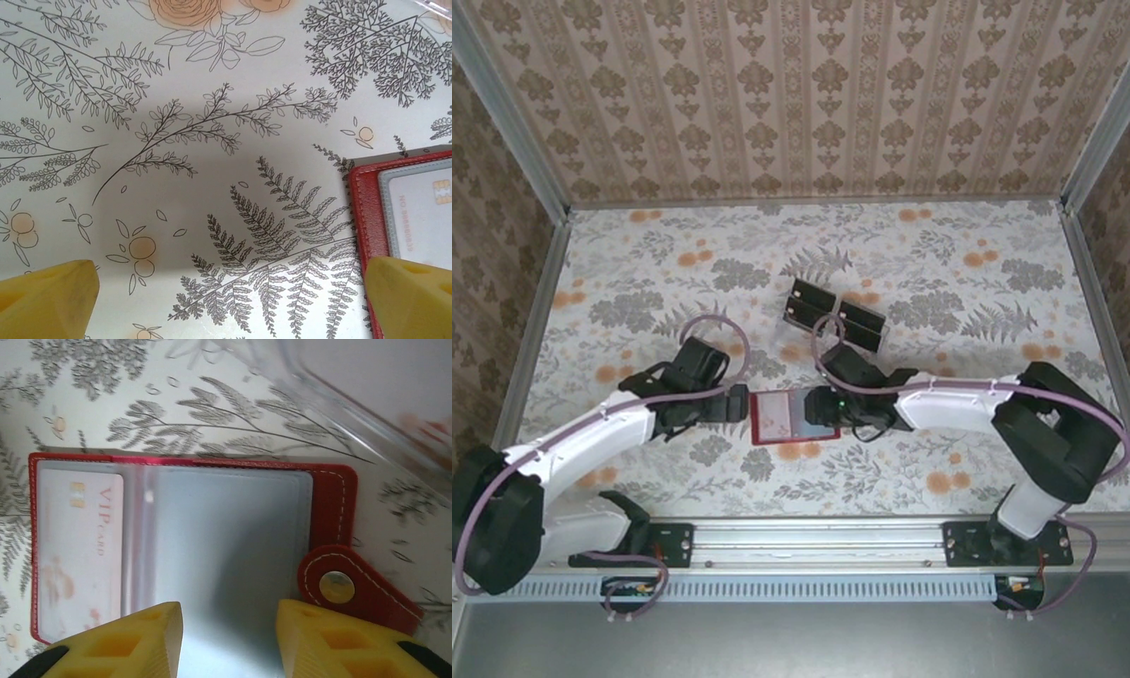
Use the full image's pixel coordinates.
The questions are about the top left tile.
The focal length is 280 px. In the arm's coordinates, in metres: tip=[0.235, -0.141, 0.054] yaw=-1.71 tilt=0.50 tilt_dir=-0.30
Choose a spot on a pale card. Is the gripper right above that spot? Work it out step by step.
Pale card: pixel (424, 215)
Spot straight below the gripper: (226, 243)
Gap right in the image ≈ 0.099 m
Gap up in the image ≈ 0.011 m
Image right, in the arm's axes = (cos(yaw), sin(yaw)) = (cos(-1.71), sin(-1.71)) = (-0.139, -0.990)
Image up, in the arm's axes = (-sin(yaw), cos(yaw)) = (0.990, -0.139)
Move = gap right * image right + gap up * image up = 0.099 * (-0.139, -0.990) + 0.011 * (0.990, -0.139) = (-0.003, -0.100) m
New position = tip + move = (0.235, -0.141) + (-0.003, -0.100) = (0.232, -0.241) m
Length of the move = sqrt((-0.003)^2 + (-0.100)^2) = 0.100 m
Lined up (within 0.02 m)? 0.100 >= 0.02, so no
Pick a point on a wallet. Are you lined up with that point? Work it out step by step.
Wallet: pixel (364, 212)
Spot straight below the gripper: (226, 243)
Gap right in the image ≈ 0.070 m
Gap up in the image ≈ 0.013 m
Image right, in the arm's axes = (cos(yaw), sin(yaw)) = (cos(-1.71), sin(-1.71)) = (-0.139, -0.990)
Image up, in the arm's axes = (-sin(yaw), cos(yaw)) = (0.990, -0.139)
Move = gap right * image right + gap up * image up = 0.070 * (-0.139, -0.990) + 0.013 * (0.990, -0.139) = (0.003, -0.071) m
New position = tip + move = (0.235, -0.141) + (0.003, -0.071) = (0.238, -0.212) m
Length of the move = sqrt(0.003^2 + (-0.071)^2) = 0.071 m
Lined up (within 0.02 m)? 0.071 >= 0.02, so no
